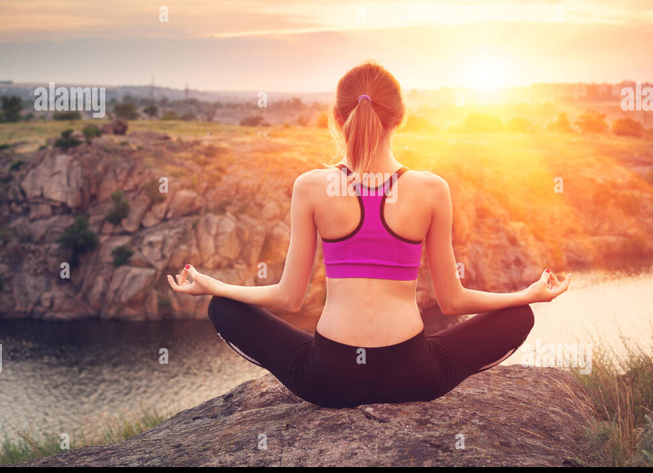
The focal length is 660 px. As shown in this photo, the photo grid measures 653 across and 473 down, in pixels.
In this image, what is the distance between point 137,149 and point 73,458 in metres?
66.3

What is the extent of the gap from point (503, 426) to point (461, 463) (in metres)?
0.82

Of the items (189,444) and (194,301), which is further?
(194,301)

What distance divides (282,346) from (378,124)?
1.47m

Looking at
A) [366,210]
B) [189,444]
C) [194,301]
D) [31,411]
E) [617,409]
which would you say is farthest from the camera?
[194,301]

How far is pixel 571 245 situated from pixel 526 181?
834cm

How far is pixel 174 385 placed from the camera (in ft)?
138

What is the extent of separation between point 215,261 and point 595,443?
5509cm

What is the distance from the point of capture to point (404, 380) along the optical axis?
3.91m

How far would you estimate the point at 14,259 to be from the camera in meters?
63.0

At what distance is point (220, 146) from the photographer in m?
69.8

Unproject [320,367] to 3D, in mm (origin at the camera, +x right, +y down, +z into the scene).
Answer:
(-31, 767, 3902)

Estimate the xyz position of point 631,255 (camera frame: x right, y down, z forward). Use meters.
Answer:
(28.44, 1.79, 60.23)

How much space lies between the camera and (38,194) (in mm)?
65315

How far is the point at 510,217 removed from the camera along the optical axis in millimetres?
63163

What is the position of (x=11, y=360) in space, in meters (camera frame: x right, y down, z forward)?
(-22.41, 8.84, 48.67)

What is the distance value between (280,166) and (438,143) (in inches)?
703

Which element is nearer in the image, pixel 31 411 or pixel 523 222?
pixel 31 411

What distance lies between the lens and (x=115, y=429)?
8546 millimetres

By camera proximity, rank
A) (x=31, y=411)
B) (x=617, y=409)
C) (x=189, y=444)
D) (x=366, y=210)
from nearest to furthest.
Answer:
(x=366, y=210), (x=189, y=444), (x=617, y=409), (x=31, y=411)

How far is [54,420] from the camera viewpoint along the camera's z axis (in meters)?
37.7

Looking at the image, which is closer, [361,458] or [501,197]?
[361,458]
